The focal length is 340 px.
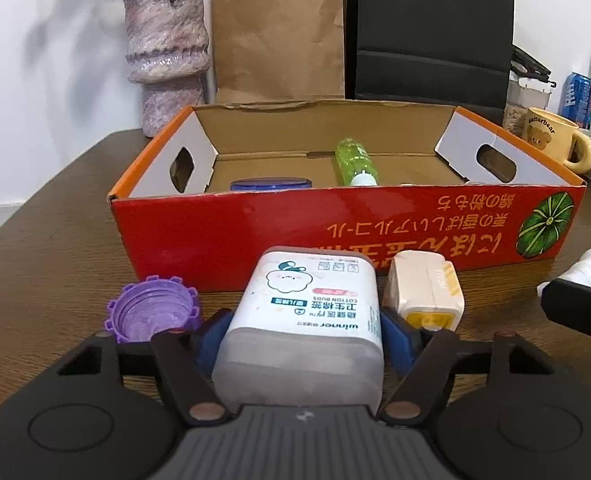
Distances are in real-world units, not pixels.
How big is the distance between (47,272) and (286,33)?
44.1cm

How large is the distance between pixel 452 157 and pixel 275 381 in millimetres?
357

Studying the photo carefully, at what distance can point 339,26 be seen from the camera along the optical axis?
0.43 meters

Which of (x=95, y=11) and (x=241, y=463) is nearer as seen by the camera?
(x=241, y=463)

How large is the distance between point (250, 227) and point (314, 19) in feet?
1.34

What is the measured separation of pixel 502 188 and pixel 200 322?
19.2cm

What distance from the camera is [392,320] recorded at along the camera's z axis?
0.13 meters

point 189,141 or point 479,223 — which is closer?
point 479,223

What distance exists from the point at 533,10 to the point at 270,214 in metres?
0.70

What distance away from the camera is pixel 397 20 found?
38.1cm

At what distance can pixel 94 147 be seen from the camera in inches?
18.72

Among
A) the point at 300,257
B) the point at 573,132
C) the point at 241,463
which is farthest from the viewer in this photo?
the point at 573,132

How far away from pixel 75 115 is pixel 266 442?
0.74 m

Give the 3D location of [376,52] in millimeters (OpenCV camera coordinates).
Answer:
(113, -264, 409)

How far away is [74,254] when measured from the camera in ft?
0.78

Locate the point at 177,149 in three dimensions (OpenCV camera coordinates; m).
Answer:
(-0.103, -0.078, 0.272)

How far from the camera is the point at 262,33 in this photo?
1.436 ft

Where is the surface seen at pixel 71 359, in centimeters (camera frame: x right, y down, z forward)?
(-6.2, 3.3, 7.3)

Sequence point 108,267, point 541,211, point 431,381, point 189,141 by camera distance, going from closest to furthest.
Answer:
point 431,381 < point 541,211 < point 108,267 < point 189,141

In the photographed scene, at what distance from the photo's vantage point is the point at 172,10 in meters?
0.36

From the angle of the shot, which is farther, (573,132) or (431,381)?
(573,132)

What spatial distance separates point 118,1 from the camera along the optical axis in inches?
17.04

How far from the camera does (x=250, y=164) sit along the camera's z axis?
1.231 ft
